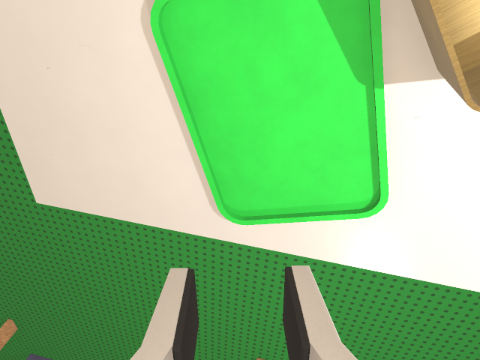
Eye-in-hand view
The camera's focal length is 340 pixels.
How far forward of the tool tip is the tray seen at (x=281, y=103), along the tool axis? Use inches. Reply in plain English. Moving straight along its axis, the tool tip reaches the level of the tray seen at (x=281, y=103) after 9.6 in.
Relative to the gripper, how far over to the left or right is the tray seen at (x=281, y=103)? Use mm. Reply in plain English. The side-to-side move that centers the gripper on the tray seen at (x=281, y=103) is 44 mm to the right.
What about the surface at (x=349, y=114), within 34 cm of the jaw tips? yes
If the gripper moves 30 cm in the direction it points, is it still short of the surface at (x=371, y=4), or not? no
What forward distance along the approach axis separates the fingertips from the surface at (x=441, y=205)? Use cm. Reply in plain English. The gripper's remaining advance to be level with the surface at (x=441, y=205) is 22.6 cm.
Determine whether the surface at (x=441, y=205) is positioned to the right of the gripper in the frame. yes
